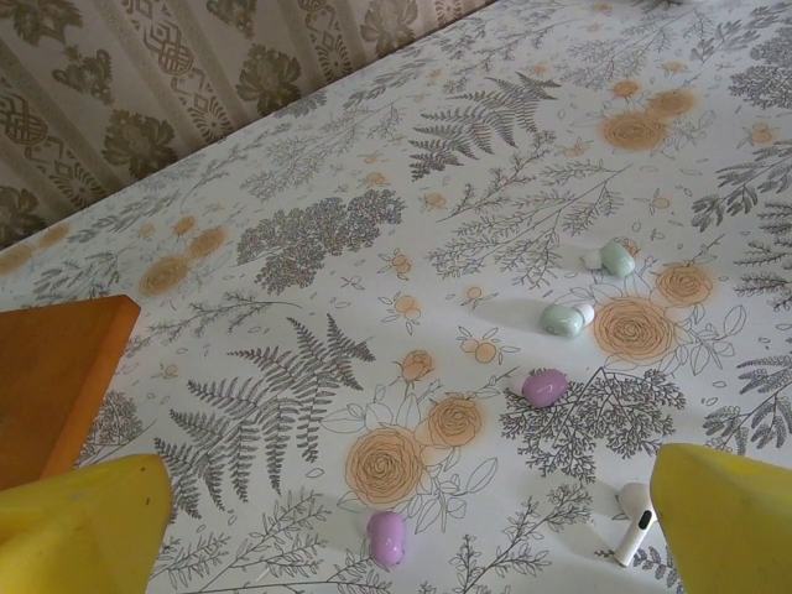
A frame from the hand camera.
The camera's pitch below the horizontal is 50°.
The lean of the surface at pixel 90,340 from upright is 88°.
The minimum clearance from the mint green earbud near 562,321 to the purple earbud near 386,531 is 121 mm.
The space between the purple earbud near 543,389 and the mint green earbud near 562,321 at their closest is 24 mm.
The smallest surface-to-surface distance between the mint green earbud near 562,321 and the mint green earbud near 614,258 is 29 mm.
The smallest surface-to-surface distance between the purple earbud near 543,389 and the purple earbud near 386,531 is 81 mm.
